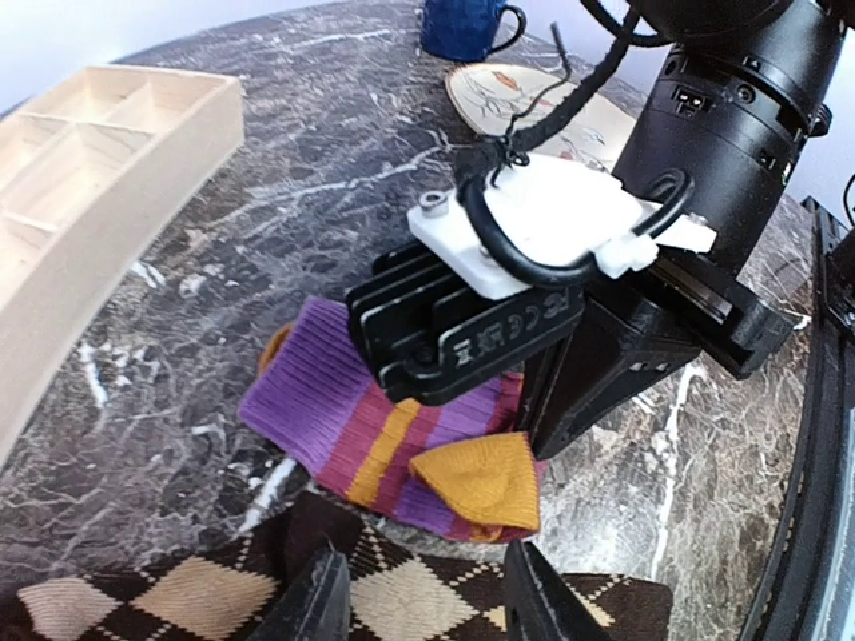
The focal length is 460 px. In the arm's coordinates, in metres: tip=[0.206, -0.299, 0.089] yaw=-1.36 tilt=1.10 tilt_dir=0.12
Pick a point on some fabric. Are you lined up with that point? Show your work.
Fabric: at (215, 594)
Going straight down, the gripper lands at: (391, 591)
Error right in the picture ~ -0.064 m
Error up in the picture ~ -0.007 m
Picture right, in the arm's axes = (cos(yaw), sin(yaw)) = (cos(-1.36), sin(-1.36)) = (0.209, -0.978)
Picture up, in the arm's axes = (-sin(yaw), cos(yaw)) = (0.978, 0.209)
Move = error right * picture right + error up * picture up = -0.064 * (0.209, -0.978) + (-0.007) * (0.978, 0.209) = (-0.020, 0.061) m
New position = tip + move = (0.206, -0.299) + (-0.020, 0.061) = (0.186, -0.238) m
Distance to move = sqrt((-0.020)**2 + 0.061**2) = 0.064 m
Lined up (within 0.02 m)? 0.064 >= 0.02, so no
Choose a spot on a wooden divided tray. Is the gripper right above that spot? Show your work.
Wooden divided tray: at (108, 152)
Going straight down, the gripper lands at: (391, 591)
Error right in the picture ~ -0.185 m
Error up in the picture ~ 0.210 m
Picture right, in the arm's axes = (cos(yaw), sin(yaw)) = (cos(-1.36), sin(-1.36)) = (0.209, -0.978)
Picture up, in the arm's axes = (-sin(yaw), cos(yaw)) = (0.978, 0.209)
Move = error right * picture right + error up * picture up = -0.185 * (0.209, -0.978) + 0.210 * (0.978, 0.209) = (0.167, 0.225) m
New position = tip + move = (0.206, -0.299) + (0.167, 0.225) = (0.373, -0.074) m
Distance to move = sqrt(0.167**2 + 0.225**2) = 0.280 m
Lined up (within 0.02 m)? 0.280 >= 0.02, so no
